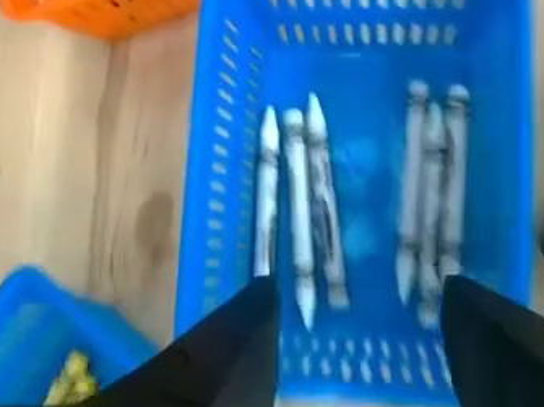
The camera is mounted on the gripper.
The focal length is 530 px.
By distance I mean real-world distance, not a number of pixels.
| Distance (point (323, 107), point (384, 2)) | 53 mm |
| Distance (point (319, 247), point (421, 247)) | 44 mm |
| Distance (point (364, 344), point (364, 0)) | 139 mm |
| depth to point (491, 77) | 194 mm |
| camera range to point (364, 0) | 203 mm |
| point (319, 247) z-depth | 228 mm |
